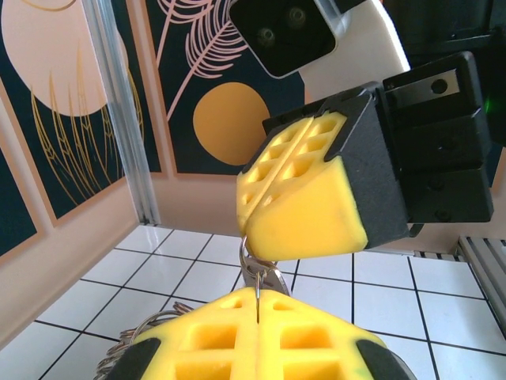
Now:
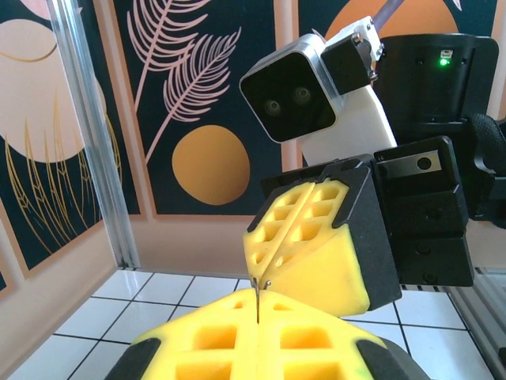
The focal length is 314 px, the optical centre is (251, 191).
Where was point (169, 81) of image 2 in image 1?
[191, 34]
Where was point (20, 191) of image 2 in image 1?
[47, 143]
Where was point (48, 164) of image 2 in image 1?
[73, 117]
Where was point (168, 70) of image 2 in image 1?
[190, 23]
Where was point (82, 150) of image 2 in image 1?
[105, 105]
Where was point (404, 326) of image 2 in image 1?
[420, 292]
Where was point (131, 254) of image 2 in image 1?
[152, 211]
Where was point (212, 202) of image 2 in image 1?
[231, 162]
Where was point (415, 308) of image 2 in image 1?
[433, 276]
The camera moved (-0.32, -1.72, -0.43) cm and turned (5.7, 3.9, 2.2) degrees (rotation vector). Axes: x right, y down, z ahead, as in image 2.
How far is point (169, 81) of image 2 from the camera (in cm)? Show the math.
Same point in image 1: (191, 34)
Lens distortion: small
Without the rotation = (191, 34) rotated by (-5.7, -3.9, -2.2) degrees = (166, 72)
Disparity in y = 72 − 81 = -9 px, too small to triangulate
Depth ≈ 63.3 cm
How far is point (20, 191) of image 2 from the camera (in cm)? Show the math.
Same point in image 1: (47, 143)
Lens distortion: small
Without the rotation = (47, 143) rotated by (-5.7, -3.9, -2.2) degrees = (16, 182)
Disparity in y = 182 − 191 = -9 px, too small to triangulate
Depth ≈ 53.7 cm
